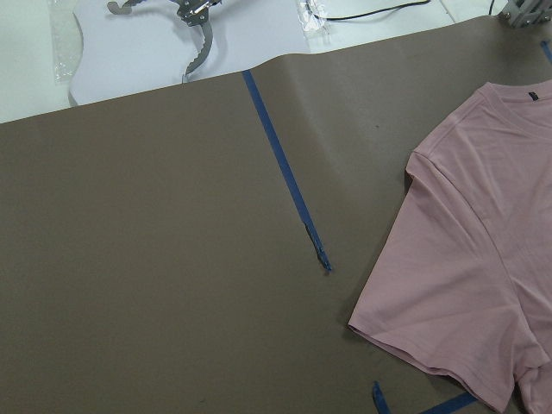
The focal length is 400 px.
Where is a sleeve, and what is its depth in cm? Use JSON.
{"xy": [437, 305], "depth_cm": 39.0}
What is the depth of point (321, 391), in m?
0.35
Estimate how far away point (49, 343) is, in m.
0.34
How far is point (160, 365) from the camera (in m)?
0.35
